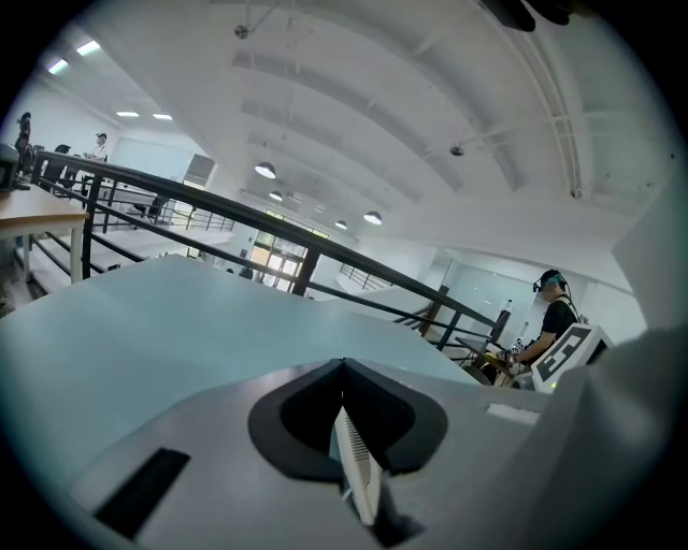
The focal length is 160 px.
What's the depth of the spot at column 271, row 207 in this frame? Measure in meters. It's roughly 6.136 meters from the lens.
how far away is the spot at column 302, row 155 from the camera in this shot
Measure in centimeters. It's 420.0 centimeters away.
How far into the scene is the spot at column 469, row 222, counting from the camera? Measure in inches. It's 131.5 inches away.
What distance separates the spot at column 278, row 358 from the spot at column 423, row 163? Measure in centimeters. Roughly 443.2 centimeters.
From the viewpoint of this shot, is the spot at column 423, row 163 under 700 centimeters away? Yes
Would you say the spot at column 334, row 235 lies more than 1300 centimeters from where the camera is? No
